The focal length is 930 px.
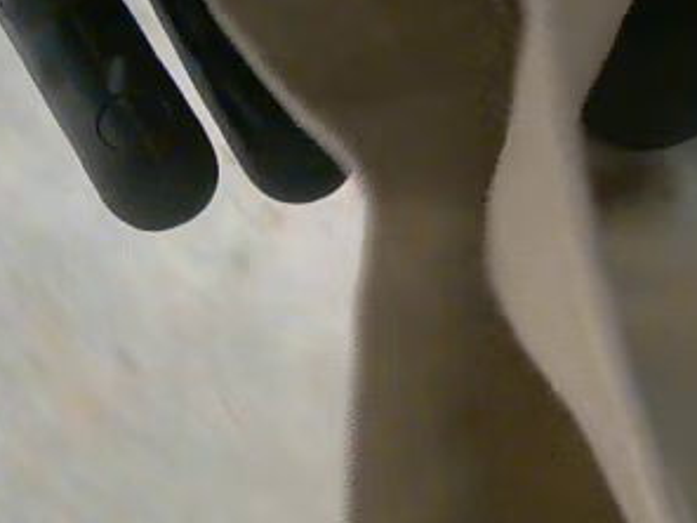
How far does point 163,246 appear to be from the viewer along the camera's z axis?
2.217 ft

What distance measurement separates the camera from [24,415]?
2.077ft

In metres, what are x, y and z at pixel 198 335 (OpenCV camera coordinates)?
(-0.101, 0.050, 0.638)

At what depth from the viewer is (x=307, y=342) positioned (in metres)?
0.622

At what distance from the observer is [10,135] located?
74.4 cm

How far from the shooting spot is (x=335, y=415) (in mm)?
599

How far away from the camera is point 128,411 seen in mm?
622

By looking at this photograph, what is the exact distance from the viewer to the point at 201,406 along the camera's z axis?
2.015ft

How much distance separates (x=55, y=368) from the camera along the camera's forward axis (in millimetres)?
645

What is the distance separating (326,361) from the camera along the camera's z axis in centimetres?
61.5
